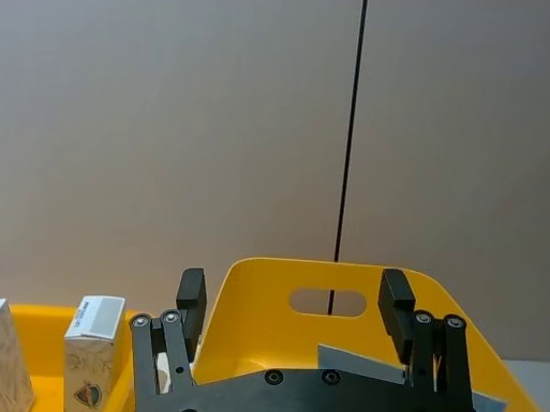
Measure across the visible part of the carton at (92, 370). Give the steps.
True size ≈ 3.8 cm
Edge pixels: (65, 369), (118, 372)
Size in pixels = √((118 − 65)² + (372 − 369)²) = 53 px
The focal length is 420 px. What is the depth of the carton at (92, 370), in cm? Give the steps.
Depth = focal length × true size ÷ size in pixels = 420 × 3.8 ÷ 53 = 30.1 cm
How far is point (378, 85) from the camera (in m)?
0.406
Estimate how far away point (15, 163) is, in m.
0.426
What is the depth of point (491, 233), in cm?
44.6
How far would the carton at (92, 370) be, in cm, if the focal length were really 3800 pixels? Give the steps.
Depth = focal length × true size ÷ size in pixels = 3800 × 3.8 ÷ 53 = 272.5 cm
